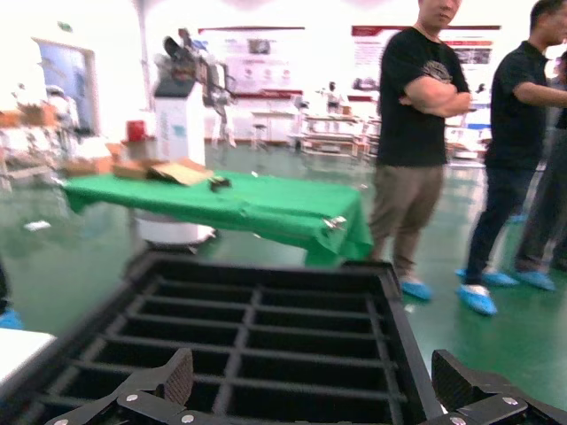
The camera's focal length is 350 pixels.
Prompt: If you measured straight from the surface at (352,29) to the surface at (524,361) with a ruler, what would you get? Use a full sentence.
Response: From the surface at (352,29) to the surface at (524,361) it is 5.97 meters.

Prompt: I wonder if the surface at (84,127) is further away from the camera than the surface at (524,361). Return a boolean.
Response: True

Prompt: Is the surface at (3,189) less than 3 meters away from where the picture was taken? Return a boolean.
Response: False

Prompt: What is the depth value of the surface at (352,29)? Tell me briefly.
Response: The depth at the surface at (352,29) is 6.03 meters.

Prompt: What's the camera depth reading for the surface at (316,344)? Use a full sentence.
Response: The range from the camera to the surface at (316,344) is 0.37 meters.

